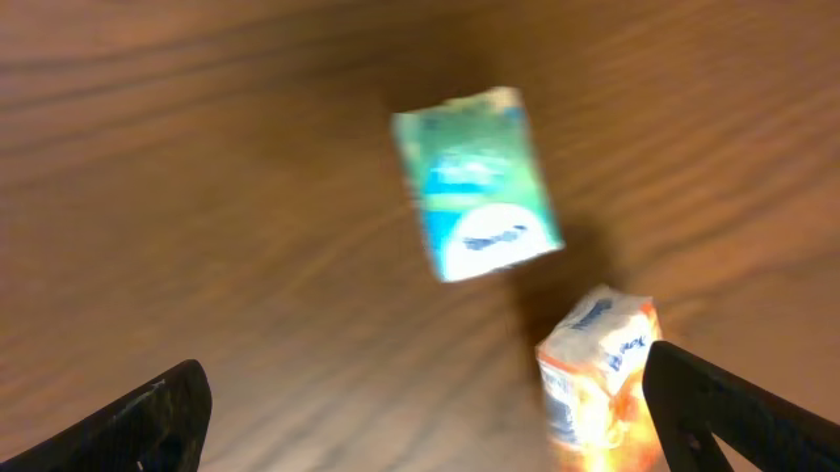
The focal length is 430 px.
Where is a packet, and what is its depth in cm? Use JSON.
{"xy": [462, 138], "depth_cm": 17.6}
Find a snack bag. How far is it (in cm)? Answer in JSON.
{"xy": [593, 352], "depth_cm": 17.7}
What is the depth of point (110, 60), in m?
0.189
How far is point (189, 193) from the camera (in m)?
0.193
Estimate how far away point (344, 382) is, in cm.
20.2
